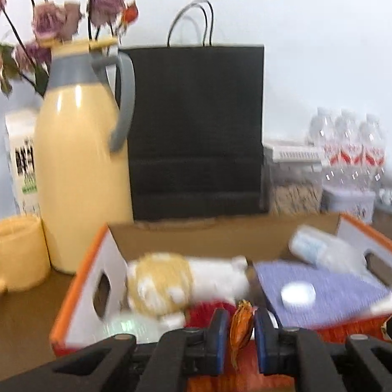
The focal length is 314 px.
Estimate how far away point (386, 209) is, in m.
0.705
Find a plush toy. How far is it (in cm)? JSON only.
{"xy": [176, 281], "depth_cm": 26.1}
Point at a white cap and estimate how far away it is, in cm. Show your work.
Location: (297, 295)
Endpoints: (280, 293), (316, 296)
Size in pixels = √((316 - 280)² + (296 - 293)²) = 36 px
Real size ≈ 3.1 cm
Distance = focal length · real size / size in pixels = 314 · 3.1 / 36 = 27.0 cm
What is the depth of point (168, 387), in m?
0.067
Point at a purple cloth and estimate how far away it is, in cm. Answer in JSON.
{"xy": [327, 294], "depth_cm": 26.9}
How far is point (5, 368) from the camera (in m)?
0.214
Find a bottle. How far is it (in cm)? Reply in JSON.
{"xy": [322, 247], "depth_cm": 35.5}
